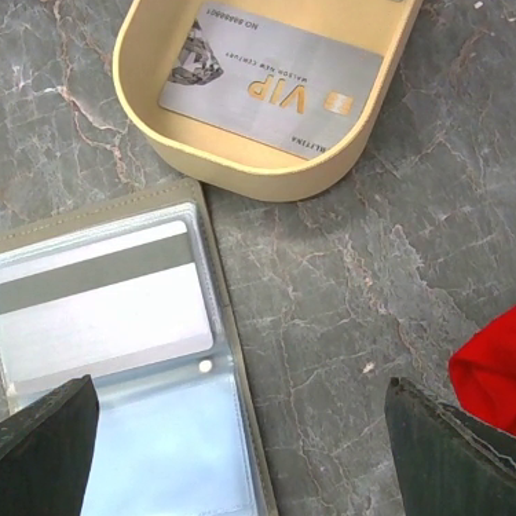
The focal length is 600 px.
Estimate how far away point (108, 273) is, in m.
0.243
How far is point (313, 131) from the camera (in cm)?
25.1
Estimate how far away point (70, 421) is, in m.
0.126
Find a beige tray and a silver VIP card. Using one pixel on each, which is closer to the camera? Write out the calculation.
Beige tray: at (242, 176), depth ≈ 22.2 cm
Silver VIP card: at (267, 80), depth ≈ 25.7 cm
Depths: 22.2 < 25.7
Closer: beige tray
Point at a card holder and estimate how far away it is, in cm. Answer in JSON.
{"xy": [101, 278], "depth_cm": 24.3}
